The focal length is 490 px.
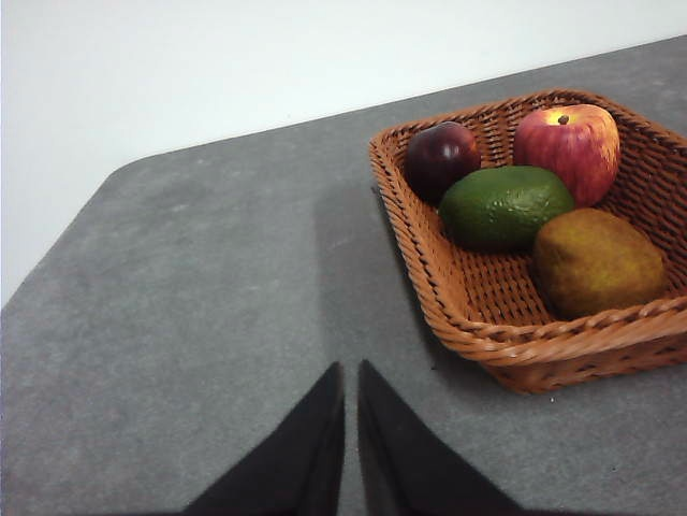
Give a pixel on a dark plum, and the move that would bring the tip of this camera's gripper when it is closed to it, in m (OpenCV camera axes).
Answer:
[439, 155], offset (0.067, -0.110, 0.256)

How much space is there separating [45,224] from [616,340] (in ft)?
2.58

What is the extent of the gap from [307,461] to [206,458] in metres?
0.20

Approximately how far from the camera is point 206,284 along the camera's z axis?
1.295ft

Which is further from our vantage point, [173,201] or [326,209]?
[173,201]

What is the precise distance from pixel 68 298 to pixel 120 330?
0.300ft

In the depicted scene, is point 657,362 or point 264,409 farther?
point 264,409

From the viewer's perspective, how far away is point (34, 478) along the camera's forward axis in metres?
0.27

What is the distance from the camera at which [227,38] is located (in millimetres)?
639

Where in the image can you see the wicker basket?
[471, 312]

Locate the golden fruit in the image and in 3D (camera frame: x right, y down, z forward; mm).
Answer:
(596,259), at (123, 0, 246)

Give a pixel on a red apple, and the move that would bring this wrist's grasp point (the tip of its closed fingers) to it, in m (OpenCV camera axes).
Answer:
(568, 146), offset (0.143, -0.104, 0.202)

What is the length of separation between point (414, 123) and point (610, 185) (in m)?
0.17

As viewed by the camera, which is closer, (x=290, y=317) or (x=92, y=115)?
(x=290, y=317)

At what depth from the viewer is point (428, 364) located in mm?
279

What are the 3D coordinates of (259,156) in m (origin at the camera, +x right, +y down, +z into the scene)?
(-0.119, -0.132, 0.629)

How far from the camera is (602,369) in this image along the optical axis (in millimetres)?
228

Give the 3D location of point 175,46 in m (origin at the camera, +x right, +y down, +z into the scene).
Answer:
(-0.229, -0.276, 0.638)

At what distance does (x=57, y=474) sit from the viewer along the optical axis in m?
0.27

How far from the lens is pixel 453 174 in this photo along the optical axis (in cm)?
38.1

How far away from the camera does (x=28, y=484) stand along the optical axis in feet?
0.86

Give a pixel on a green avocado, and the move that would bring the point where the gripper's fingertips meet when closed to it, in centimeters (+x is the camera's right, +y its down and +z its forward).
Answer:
(503, 203), offset (9.4, -6.4, 18.3)
